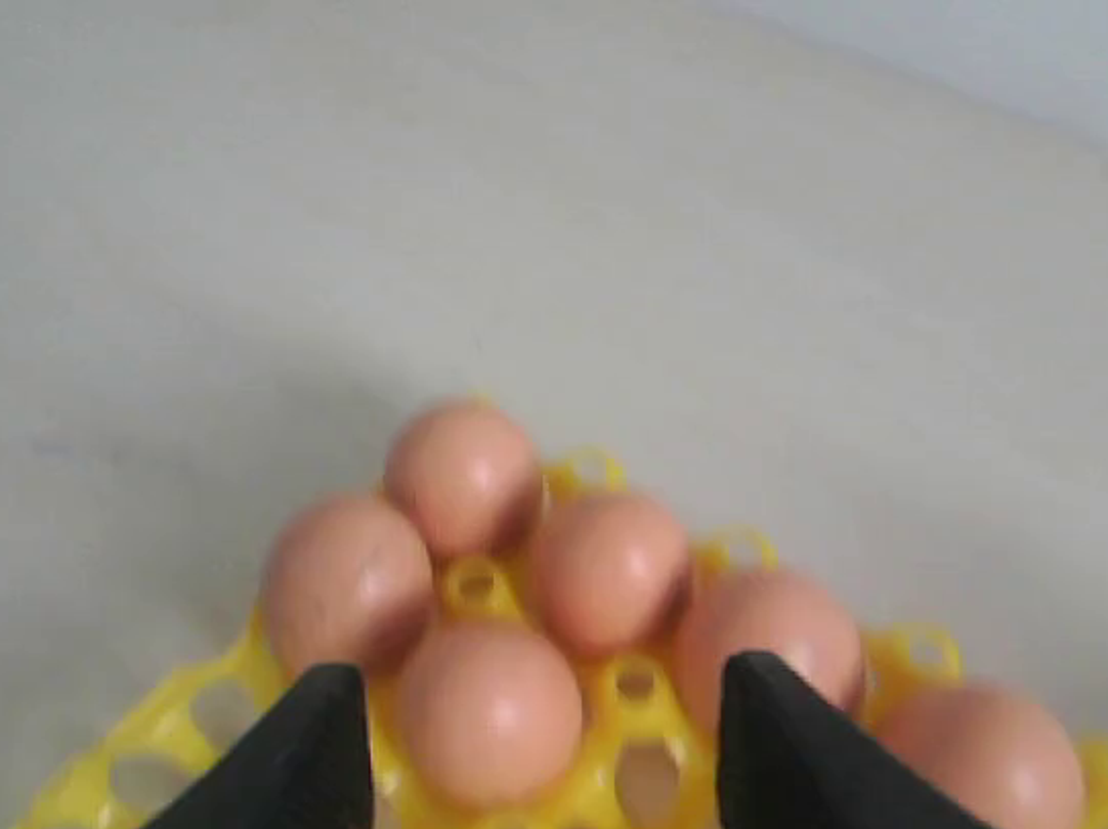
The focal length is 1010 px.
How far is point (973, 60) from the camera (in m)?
0.41
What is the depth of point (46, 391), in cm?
36.1
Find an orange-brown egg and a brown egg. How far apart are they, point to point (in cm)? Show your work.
Orange-brown egg: at (781, 613), depth: about 21.8 cm
Brown egg: at (349, 578), depth: about 22.5 cm
Difference in the image plane: about 9.5 cm
Depth difference = 22.5 - 21.8 = 0.7 cm
Distance = sqrt(difference in the image plane^2 + depth difference^2) = sqrt(9.5^2 + 0.7^2) = 9.5 cm
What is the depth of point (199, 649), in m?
0.30
